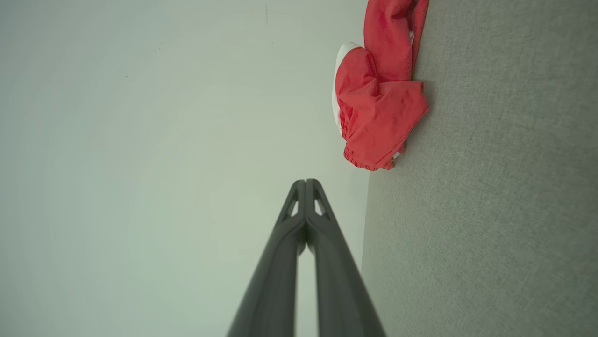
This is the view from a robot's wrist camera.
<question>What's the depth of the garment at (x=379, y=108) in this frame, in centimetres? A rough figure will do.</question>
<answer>approx. 24 centimetres</answer>
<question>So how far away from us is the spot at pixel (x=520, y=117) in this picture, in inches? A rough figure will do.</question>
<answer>approx. 5 inches</answer>
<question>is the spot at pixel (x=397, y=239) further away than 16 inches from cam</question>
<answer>no</answer>
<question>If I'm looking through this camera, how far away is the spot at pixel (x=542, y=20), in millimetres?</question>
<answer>approx. 108 millimetres</answer>
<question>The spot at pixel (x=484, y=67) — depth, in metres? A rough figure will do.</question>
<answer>approx. 0.15 metres</answer>
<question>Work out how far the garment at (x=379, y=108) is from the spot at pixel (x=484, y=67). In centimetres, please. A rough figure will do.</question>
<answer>approx. 10 centimetres</answer>
